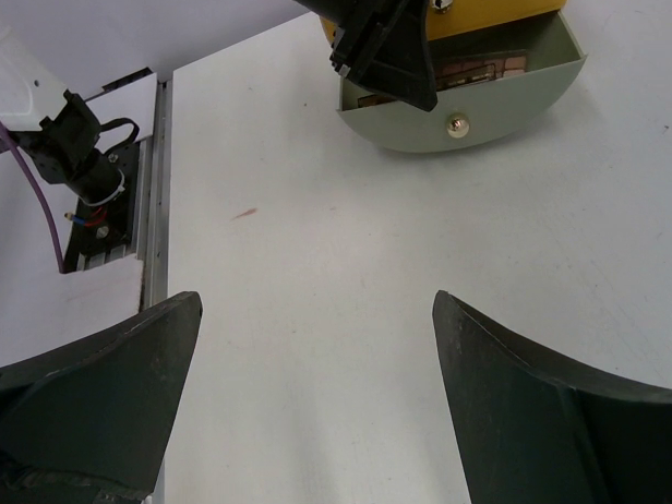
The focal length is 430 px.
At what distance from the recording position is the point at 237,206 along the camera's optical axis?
1.691 feet

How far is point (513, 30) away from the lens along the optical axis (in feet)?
1.43

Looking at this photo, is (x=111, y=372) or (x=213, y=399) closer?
(x=111, y=372)

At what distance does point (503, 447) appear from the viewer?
0.09 m

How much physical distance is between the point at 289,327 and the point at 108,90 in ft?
2.17

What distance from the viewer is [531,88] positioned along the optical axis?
376mm

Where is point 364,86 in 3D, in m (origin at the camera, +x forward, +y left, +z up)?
(0.340, -0.023, 0.131)

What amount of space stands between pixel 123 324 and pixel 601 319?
34.1 centimetres

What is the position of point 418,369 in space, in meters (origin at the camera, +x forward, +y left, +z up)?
(0.347, -0.067, -0.095)

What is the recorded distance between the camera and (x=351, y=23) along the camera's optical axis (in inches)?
11.69

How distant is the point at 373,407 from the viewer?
1.113 feet

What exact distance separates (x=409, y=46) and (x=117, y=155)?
0.51 m

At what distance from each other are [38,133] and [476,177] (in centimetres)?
47.4

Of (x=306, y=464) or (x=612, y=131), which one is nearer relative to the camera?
(x=306, y=464)

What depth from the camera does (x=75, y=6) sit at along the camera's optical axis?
68.0cm

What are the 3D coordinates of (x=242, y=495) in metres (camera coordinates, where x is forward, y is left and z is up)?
(0.330, 0.073, -0.191)

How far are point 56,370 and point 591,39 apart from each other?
613 mm

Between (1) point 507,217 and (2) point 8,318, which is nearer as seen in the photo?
(1) point 507,217

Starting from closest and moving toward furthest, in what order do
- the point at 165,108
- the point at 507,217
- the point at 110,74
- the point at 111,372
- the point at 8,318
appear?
the point at 111,372 → the point at 507,217 → the point at 8,318 → the point at 165,108 → the point at 110,74

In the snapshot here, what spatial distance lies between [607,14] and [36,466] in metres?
0.67

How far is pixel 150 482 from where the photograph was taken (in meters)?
0.11

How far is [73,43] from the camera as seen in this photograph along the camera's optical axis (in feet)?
2.36

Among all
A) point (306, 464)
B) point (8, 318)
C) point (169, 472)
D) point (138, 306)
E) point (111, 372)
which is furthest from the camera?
point (8, 318)
